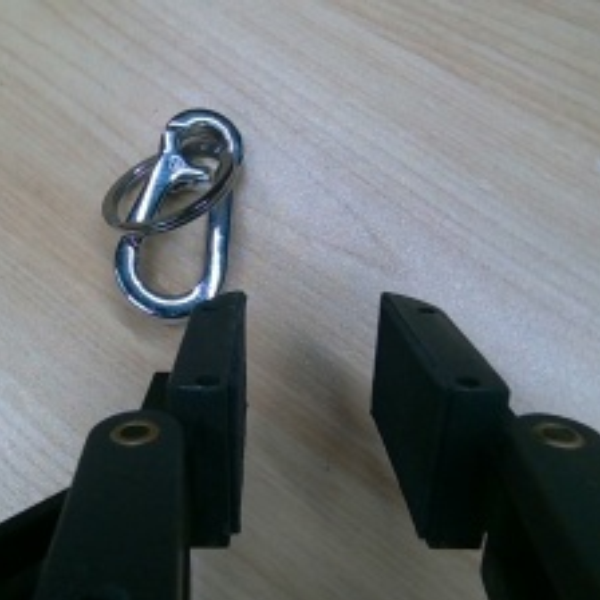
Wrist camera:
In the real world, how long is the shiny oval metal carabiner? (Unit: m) 0.044 m
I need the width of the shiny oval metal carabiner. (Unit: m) 0.028 m
